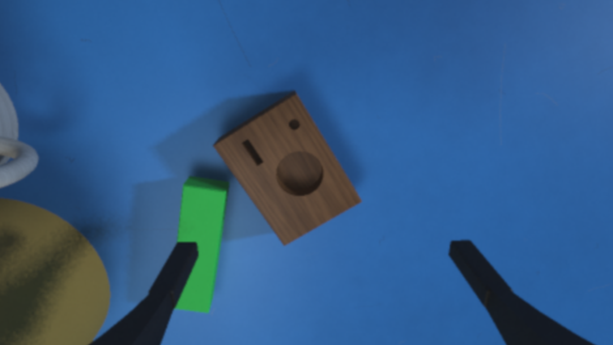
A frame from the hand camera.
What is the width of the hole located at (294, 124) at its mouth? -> 6 mm
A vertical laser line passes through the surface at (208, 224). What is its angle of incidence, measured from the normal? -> 0 deg
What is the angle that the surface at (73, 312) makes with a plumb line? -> 1 deg
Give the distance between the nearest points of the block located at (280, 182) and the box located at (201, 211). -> 11 mm
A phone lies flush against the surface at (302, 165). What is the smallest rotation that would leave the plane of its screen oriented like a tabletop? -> 0 deg
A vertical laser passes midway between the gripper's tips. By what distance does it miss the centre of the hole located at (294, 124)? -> 44 mm
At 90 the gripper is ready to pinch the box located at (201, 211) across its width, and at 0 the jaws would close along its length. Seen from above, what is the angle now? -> 79 deg
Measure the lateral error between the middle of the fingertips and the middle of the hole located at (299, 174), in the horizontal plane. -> 15 mm
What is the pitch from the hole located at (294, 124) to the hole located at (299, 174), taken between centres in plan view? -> 30 mm
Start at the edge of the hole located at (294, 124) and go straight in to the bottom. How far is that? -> 5 mm
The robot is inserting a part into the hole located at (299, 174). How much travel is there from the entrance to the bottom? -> 10 mm
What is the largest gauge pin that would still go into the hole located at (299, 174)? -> 28 mm
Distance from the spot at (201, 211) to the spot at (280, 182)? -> 51 mm
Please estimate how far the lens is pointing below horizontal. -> 70 deg
